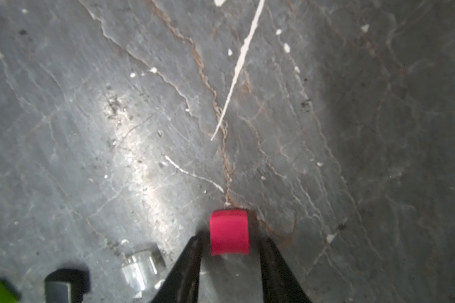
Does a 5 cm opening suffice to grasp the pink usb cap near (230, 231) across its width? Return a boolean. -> True
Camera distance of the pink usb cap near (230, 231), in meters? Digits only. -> 0.089
